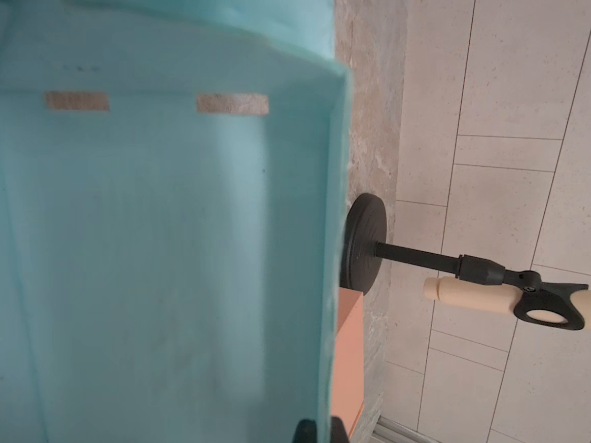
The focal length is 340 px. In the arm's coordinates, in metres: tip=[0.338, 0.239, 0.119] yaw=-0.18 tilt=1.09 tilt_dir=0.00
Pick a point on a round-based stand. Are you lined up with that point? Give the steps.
Round-based stand: at (366, 245)
Spot straight below the gripper: (81, 336)
Error right in the picture: about 0.280 m
Error up in the picture: about -0.041 m, ignoring height (the point only appears above the landing spot because of the viewpoint)
Picture right, in the arm's axes = (cos(yaw), sin(yaw)) = (cos(-0.18), sin(-0.18)) = (0.984, -0.179)
Picture up, in the arm's axes = (-sin(yaw), cos(yaw)) = (0.179, 0.984)
Move = error right * picture right + error up * picture up = 0.280 * (0.984, -0.179) + (-0.041) * (0.179, 0.984) = (0.268, -0.090) m
New position = tip + move = (0.338, 0.239) + (0.268, -0.090) = (0.606, 0.149) m
Distance to move = sqrt(0.268^2 + (-0.090)^2) = 0.283 m
Lined up (within 0.02 m)? 0.283 >= 0.02, so no
